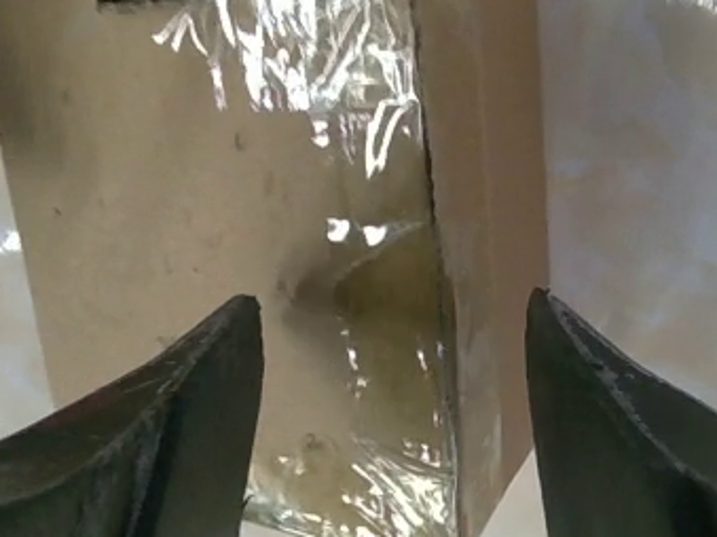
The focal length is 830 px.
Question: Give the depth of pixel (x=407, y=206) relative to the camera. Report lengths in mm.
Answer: About 135 millimetres

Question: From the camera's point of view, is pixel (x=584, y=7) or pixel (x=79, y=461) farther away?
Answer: Pixel (x=584, y=7)

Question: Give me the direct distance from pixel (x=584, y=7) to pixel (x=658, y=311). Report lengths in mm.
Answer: About 70 millimetres

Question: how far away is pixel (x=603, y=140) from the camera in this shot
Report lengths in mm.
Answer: About 177 millimetres

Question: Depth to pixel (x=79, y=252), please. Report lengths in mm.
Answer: About 179 millimetres

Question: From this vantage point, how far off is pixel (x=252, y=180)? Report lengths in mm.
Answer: About 149 millimetres

